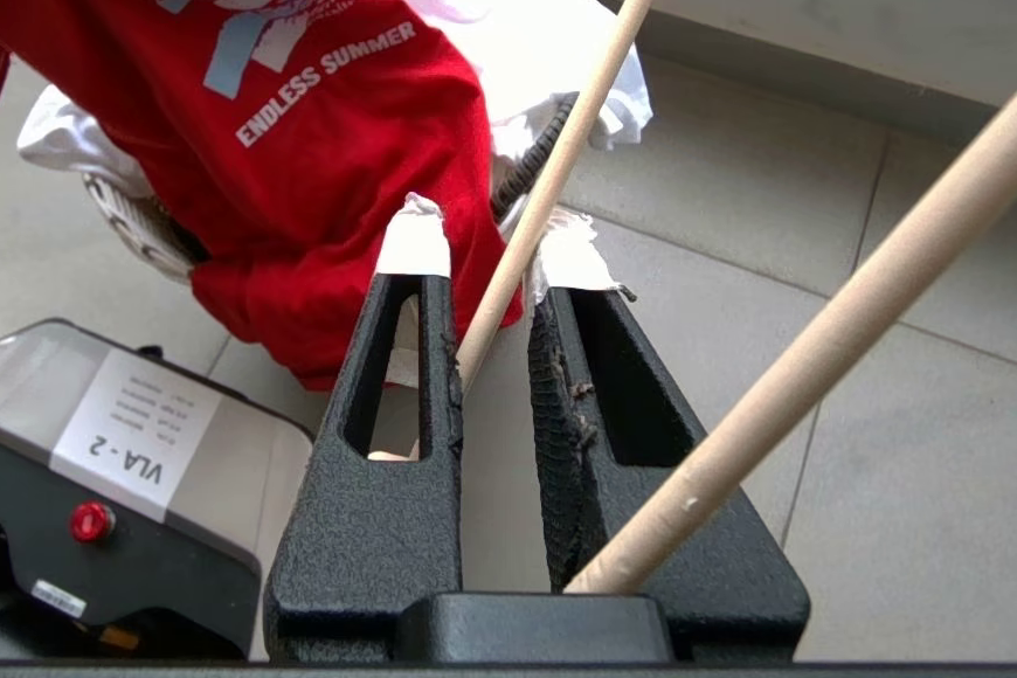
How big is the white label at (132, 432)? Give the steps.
Actual span ≈ 9.6 cm
Edges: (103, 494), (164, 369)
Span in the image = √((164 - 103)² + (494 - 369)²) = 139 px
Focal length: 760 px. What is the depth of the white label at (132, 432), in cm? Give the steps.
Depth = focal length · actual span / span in the image = 760 · 9.6 / 139 = 52.5 cm
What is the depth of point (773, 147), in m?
0.849
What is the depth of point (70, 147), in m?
0.546
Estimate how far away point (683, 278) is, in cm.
81.4
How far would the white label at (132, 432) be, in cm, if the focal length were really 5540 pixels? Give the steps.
Depth = focal length · actual span / span in the image = 5540 · 9.6 / 139 = 382.6 cm
